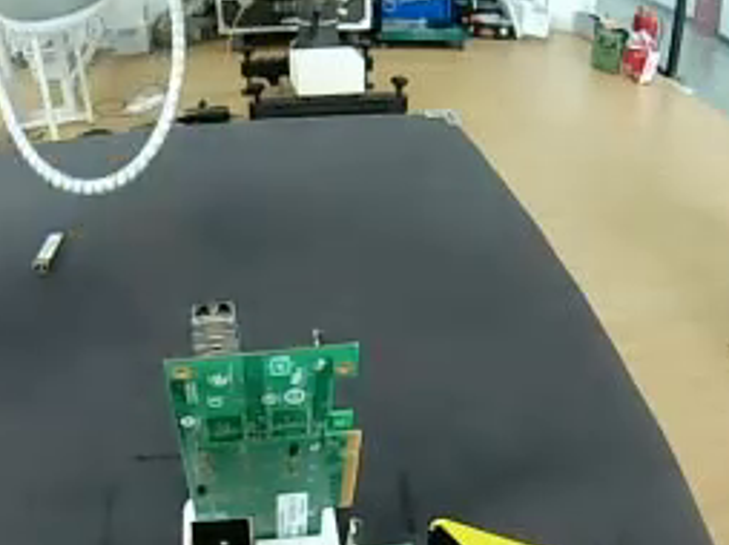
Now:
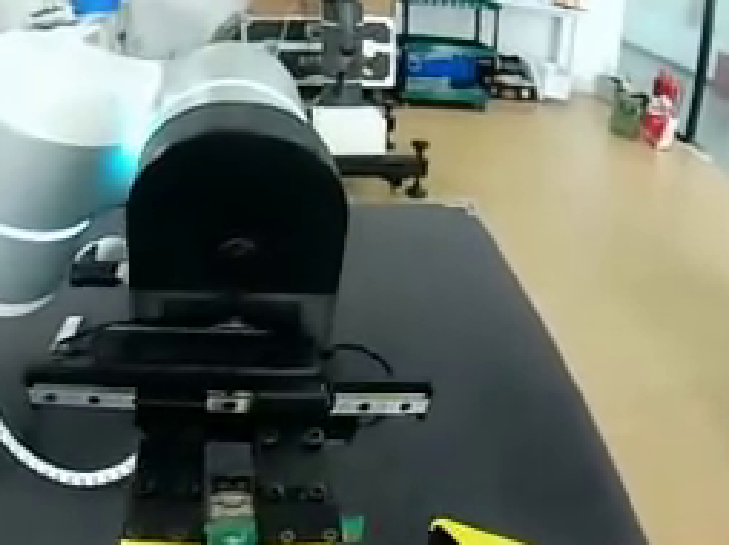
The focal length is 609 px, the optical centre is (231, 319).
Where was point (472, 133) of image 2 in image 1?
[451, 71]
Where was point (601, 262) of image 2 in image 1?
[587, 192]
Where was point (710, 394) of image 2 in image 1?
[703, 319]
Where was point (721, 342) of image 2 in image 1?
[712, 269]
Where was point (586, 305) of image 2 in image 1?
[575, 234]
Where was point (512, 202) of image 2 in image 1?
[494, 136]
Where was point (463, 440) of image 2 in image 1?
[458, 329]
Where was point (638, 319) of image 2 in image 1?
[627, 247]
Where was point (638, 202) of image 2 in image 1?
[622, 134]
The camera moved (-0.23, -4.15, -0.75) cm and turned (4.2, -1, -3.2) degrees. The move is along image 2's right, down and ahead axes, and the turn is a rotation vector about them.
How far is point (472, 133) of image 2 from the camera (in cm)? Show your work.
Same point in image 1: (451, 71)
Lens distortion: too large to triangulate
Depth ≈ 309.0 cm
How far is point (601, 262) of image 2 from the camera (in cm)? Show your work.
Same point in image 1: (587, 192)
Lens distortion: too large to triangulate
Depth ≈ 195.1 cm
